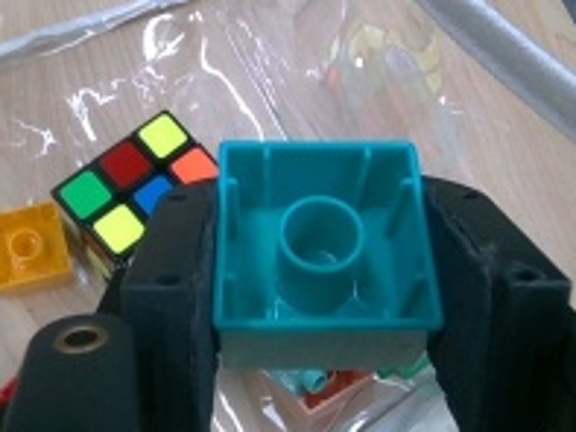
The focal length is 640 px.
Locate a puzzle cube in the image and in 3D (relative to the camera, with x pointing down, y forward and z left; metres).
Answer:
[127,191], at (-0.009, 0.234, 0.060)

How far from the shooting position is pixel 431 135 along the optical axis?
34.5 cm

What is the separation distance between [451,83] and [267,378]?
0.194 meters

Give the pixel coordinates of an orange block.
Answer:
[27, 246]

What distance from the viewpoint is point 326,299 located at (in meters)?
0.092

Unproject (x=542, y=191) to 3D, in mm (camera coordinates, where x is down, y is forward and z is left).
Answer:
(-14, 351, -138)

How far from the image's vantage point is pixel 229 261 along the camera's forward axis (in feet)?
0.312

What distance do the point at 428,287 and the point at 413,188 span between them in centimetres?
1.6

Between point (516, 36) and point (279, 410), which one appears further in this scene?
point (279, 410)

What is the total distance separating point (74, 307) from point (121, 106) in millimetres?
99

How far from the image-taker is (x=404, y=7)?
369 mm

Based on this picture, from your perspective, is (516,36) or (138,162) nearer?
(516,36)

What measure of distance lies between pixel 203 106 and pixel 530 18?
0.707 ft

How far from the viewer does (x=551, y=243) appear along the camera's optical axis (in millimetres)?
343

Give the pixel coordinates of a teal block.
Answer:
(323,252)

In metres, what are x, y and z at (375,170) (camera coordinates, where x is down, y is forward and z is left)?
(-0.007, 0.102, -0.014)

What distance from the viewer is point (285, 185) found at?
10.3 cm

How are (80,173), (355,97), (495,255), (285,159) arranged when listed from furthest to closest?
(355,97) → (80,173) → (285,159) → (495,255)

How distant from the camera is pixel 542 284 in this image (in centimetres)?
7.0

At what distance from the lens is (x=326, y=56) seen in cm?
34.4
